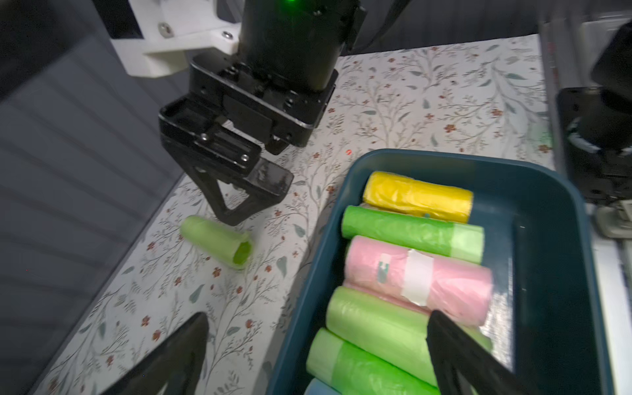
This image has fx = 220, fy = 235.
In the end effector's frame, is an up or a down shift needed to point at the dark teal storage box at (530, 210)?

down

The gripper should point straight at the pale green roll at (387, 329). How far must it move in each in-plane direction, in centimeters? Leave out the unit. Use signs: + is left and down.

-6.4, 10.2

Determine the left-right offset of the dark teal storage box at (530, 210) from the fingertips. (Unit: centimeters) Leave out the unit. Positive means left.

-26.3

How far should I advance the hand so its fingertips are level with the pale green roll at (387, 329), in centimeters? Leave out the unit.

6.4

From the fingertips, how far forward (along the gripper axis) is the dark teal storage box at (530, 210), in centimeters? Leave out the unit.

17.3

